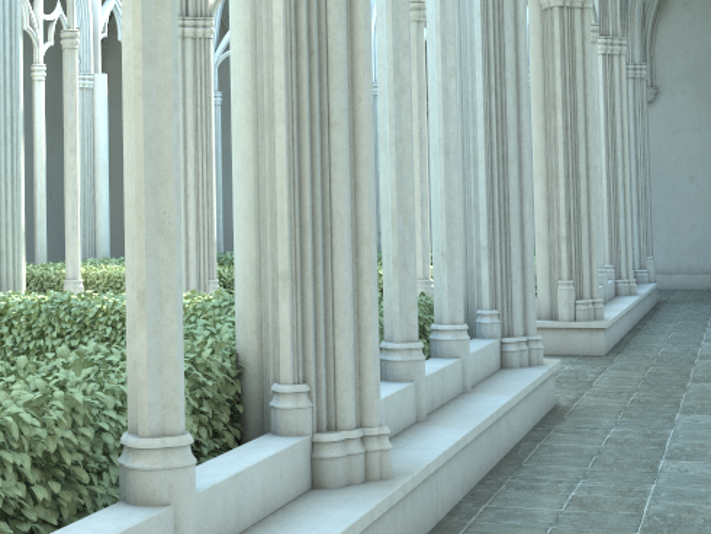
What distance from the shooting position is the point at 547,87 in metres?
14.6

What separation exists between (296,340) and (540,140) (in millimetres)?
9497

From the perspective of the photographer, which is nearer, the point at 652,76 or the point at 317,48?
the point at 317,48

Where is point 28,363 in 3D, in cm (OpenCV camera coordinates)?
(-146, 44, 570)

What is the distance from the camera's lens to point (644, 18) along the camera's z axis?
26496 millimetres

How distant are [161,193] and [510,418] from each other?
482cm

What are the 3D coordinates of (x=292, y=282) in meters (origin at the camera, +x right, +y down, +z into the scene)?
(-0.27, 0.07, 5.60)

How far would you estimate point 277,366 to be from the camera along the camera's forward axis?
5649 mm

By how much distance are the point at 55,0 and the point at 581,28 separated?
676 inches

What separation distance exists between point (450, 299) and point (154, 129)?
4676mm

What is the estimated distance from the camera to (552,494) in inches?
286

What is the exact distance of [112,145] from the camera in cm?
3016

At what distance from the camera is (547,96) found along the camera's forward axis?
47.8 ft

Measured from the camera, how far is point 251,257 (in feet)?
19.2

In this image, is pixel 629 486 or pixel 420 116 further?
pixel 420 116

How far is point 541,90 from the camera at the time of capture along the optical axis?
48.0ft

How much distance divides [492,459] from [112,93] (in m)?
23.7

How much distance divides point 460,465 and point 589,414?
3.25 metres

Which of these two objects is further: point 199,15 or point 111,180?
point 111,180

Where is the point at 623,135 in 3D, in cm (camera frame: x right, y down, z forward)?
(384, -191, 1902)

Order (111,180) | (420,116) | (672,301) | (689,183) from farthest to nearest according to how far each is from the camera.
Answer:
(111,180) → (689,183) → (672,301) → (420,116)

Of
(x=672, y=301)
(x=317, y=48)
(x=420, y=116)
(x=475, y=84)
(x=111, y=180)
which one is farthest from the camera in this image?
(x=111, y=180)

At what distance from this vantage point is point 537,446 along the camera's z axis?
875 centimetres
